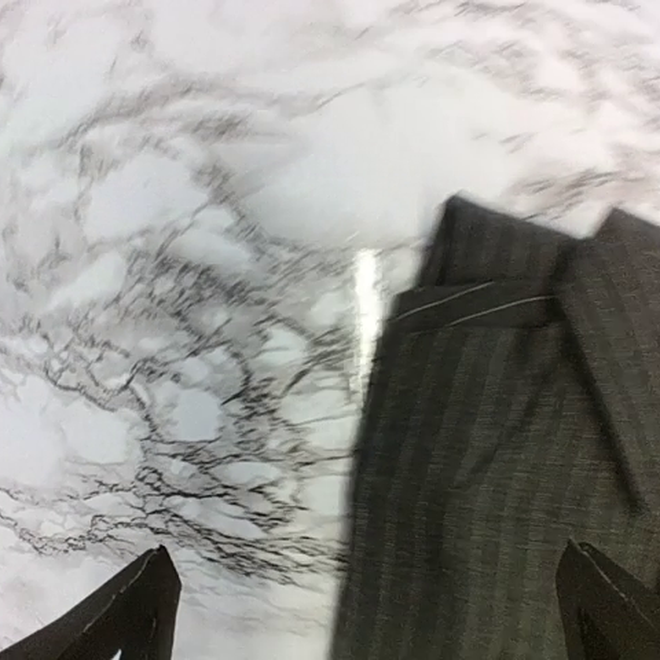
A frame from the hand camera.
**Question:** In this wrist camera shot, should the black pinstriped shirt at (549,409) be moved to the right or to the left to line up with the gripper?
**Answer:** left

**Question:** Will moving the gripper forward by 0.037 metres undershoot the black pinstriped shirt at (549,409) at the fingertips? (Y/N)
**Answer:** Y

